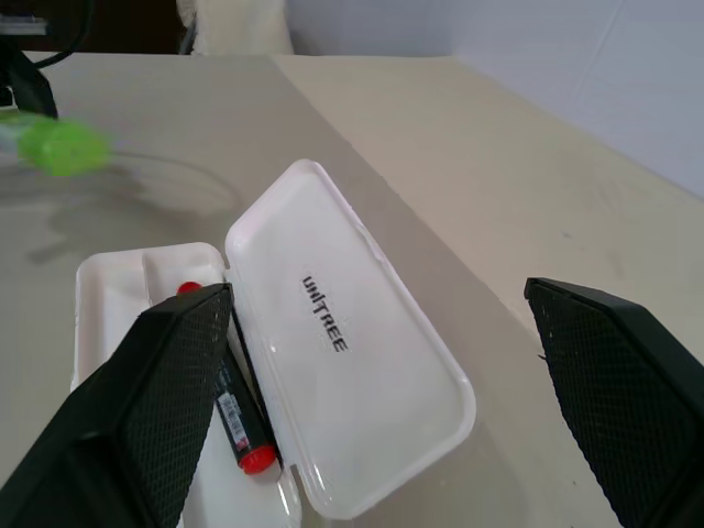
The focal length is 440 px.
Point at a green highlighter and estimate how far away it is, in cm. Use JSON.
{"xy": [62, 147], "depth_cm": 24.6}
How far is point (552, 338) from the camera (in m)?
0.091
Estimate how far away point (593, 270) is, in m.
0.378
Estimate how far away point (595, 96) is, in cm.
59.9
